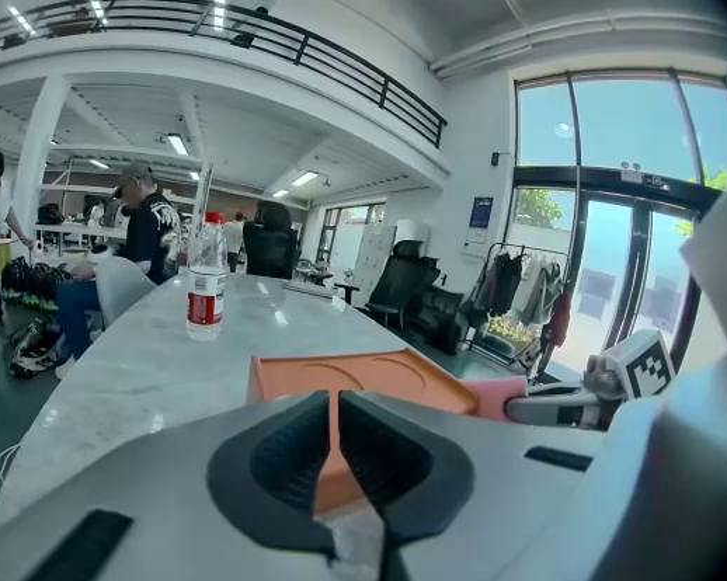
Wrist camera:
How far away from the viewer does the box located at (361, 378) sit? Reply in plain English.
Roughly 0.24 m.
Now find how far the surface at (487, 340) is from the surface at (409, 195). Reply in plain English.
I get 2.83 m.
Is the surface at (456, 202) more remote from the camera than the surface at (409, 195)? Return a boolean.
False
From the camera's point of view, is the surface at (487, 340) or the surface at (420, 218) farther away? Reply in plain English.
The surface at (420, 218).
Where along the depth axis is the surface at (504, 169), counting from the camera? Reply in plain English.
Looks like 2.55 m.
